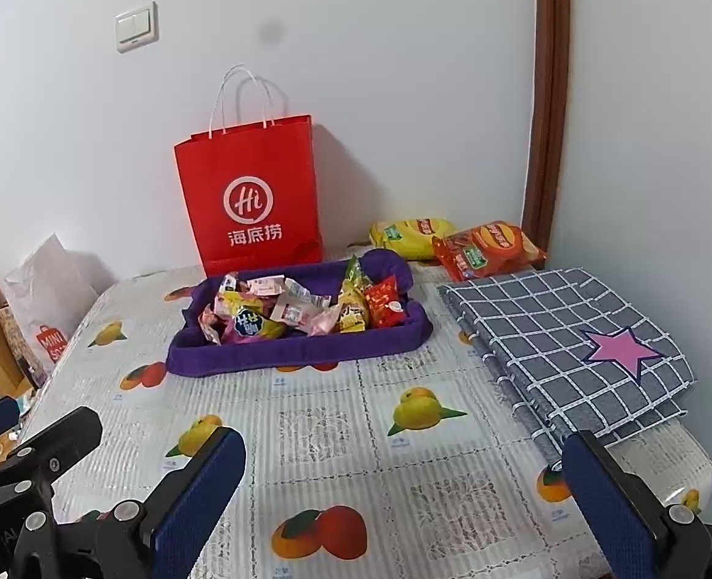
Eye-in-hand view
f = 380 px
Operator: How far off is the surface at (239, 357) from whoever took this picture?
A) 0.457 m B) 0.884 m
Robot: A)
Operator: 0.73 m — is the surface at (613, 360) closer than that to the camera?
A) Yes B) No
Robot: A)
Operator: What's the camera depth reading for the surface at (392, 560)?
A) 0.488 m B) 0.062 m C) 0.246 m D) 0.124 m
Robot: C)
Operator: Find the depth of the surface at (300, 499).
A) 0.304 m B) 1.027 m C) 0.165 m D) 0.558 m
Robot: A)
